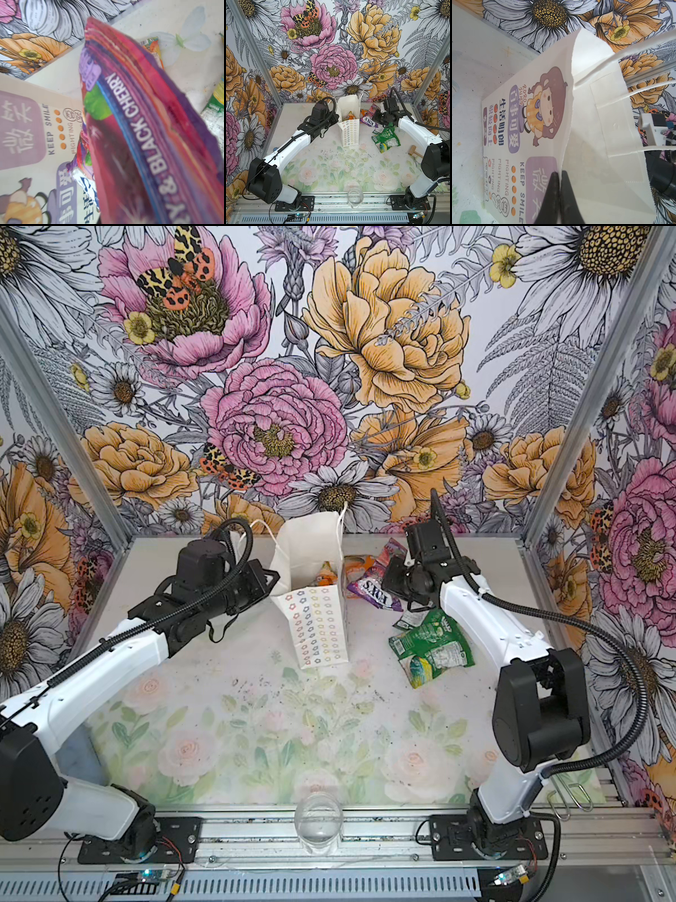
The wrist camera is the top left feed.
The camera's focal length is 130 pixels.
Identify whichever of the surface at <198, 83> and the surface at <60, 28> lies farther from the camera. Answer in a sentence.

The surface at <60, 28> is further.

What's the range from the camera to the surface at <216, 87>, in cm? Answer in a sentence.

I'd estimate 17.1 centimeters.

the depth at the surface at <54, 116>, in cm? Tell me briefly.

Around 17.4 centimeters.

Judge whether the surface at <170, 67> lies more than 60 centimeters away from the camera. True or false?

False.

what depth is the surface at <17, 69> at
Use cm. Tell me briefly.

Approximately 55.6 centimeters.

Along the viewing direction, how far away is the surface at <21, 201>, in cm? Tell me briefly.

About 11.3 centimeters from the camera.

